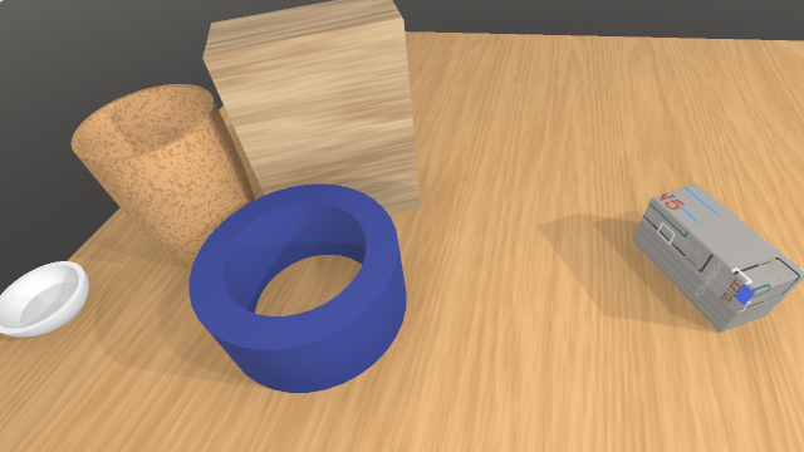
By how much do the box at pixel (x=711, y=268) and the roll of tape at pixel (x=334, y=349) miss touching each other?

0.15 metres.

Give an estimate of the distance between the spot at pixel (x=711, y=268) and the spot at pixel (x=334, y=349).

0.19 metres.

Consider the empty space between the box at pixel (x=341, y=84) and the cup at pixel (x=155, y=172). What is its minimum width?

0.01 metres.

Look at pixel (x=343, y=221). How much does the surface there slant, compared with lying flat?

90°.

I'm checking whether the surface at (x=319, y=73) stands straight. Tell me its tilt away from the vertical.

0°.

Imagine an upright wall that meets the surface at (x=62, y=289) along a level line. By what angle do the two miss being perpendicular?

1°.

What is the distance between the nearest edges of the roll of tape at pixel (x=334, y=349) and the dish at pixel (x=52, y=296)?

0.09 metres.

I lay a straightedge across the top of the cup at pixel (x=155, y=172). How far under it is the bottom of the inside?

0.09 metres.

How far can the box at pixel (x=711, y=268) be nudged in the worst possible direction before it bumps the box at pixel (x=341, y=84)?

0.14 metres.

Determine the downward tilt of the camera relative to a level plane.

47°.

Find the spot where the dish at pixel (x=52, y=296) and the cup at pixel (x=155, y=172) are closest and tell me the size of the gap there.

0.05 metres.

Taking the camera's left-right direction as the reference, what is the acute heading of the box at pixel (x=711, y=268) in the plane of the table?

73°.

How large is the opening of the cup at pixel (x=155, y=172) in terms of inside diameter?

0.07 metres.

